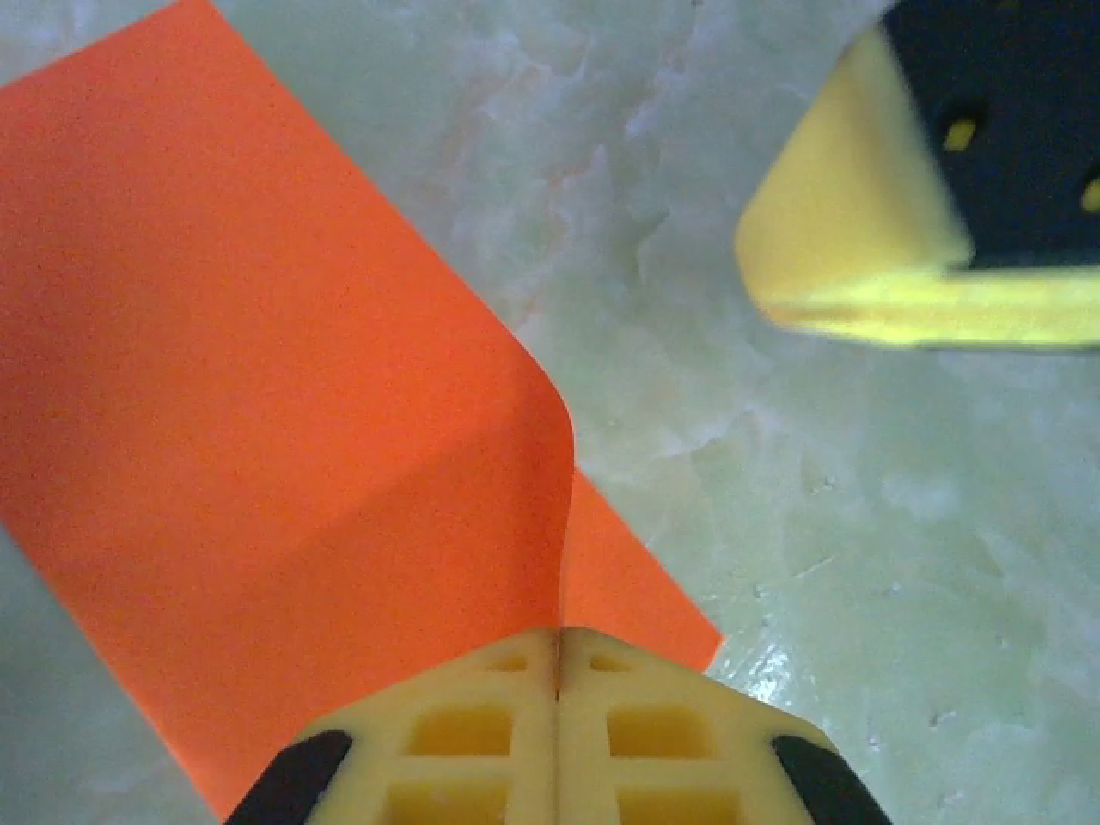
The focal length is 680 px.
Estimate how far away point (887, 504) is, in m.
0.184
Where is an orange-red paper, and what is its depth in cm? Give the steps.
Location: (293, 485)
Opposite edges: (58, 594), (469, 292)
Size in the image = sqrt((469 - 58)^2 + (594 - 292)^2) = 510 px
Physical size ≈ 10.8 cm
Distance = focal length * physical size / size in the image = 680 * 10.8 / 510 = 14.4 cm
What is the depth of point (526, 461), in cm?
16.1
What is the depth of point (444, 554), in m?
0.149
